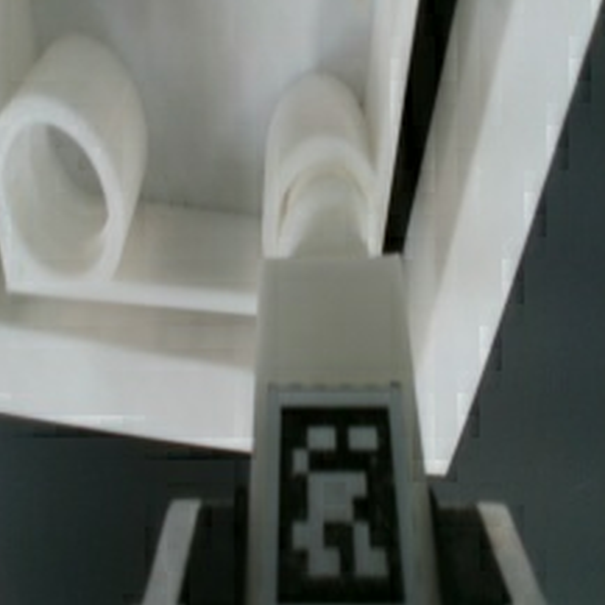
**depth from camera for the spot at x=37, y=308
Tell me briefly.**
About 12.9 centimeters.

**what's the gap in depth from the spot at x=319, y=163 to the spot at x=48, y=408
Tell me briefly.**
3.3 centimeters behind.

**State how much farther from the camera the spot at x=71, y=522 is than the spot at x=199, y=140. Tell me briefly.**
5.8 centimeters, approximately.

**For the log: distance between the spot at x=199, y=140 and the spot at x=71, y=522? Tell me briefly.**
roughly 12.1 centimeters

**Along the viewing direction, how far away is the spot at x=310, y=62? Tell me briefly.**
Close to 12.7 centimeters.

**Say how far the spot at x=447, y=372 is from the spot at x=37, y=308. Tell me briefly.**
Around 12.2 centimeters, point to point.

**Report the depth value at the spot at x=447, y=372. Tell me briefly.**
13.3 centimeters or so.

